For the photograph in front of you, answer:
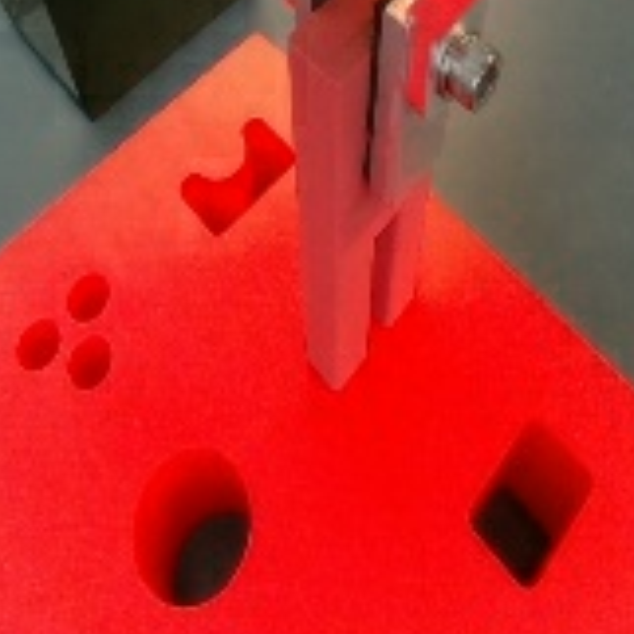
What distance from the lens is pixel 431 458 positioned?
0.192m

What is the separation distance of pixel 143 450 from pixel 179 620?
41 millimetres

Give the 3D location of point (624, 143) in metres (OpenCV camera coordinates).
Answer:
(0.153, -0.065, 0.299)

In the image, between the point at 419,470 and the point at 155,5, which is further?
the point at 155,5

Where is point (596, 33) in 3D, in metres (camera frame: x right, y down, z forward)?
(0.155, -0.118, 0.330)

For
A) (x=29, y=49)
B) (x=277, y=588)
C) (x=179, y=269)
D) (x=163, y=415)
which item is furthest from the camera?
(x=29, y=49)

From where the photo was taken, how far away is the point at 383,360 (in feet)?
0.672

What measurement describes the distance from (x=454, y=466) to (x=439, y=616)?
1.30 inches

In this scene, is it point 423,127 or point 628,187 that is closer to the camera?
point 423,127

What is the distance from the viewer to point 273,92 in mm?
253

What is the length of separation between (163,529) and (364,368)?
0.257ft

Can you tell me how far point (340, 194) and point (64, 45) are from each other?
0.217 meters

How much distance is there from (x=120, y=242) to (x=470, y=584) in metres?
0.148

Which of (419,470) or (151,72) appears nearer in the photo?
(419,470)

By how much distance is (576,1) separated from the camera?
340 mm

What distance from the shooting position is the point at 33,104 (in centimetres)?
32.7

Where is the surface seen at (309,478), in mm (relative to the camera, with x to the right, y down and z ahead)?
(-2, 37, 191)

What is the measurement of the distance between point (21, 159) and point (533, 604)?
27.9 centimetres

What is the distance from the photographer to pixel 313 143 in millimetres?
130

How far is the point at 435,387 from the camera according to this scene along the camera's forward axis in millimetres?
200

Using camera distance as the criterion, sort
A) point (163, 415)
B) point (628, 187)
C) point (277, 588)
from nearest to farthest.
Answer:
point (277, 588) → point (163, 415) → point (628, 187)

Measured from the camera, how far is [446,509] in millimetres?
185

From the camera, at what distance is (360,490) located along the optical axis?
0.189 metres
